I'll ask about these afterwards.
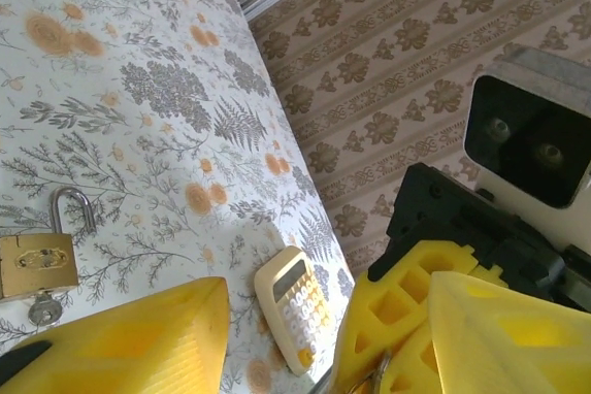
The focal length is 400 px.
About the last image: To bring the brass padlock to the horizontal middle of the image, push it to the right.
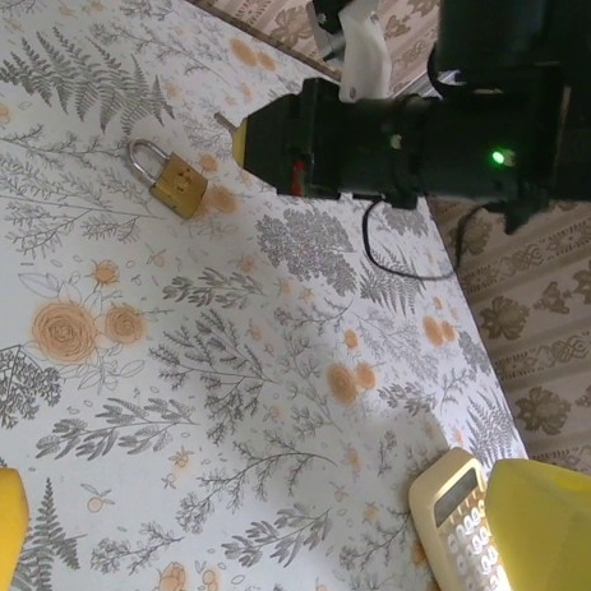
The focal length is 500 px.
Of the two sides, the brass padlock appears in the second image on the left.
